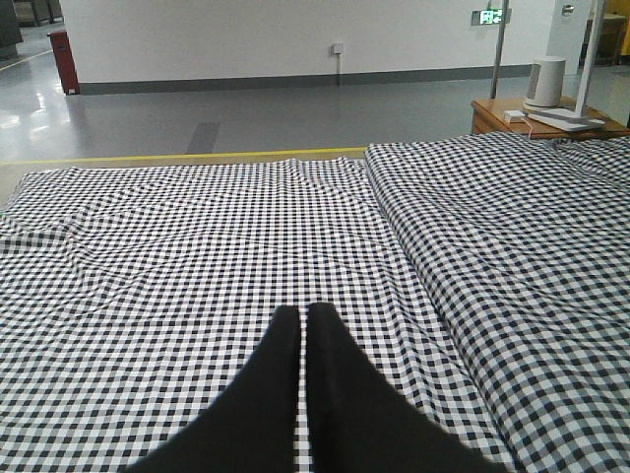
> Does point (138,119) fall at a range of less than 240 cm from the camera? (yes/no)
No.
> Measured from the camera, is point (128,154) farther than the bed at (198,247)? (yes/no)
Yes.
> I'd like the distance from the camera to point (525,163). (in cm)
115.9 cm.
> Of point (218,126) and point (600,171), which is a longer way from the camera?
Point (218,126).
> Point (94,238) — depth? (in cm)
108.9 cm.
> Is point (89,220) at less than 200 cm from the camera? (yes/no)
Yes.
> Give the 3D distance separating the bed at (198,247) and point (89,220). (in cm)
32.5 cm.
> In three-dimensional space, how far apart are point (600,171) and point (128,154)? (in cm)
262.8 cm.
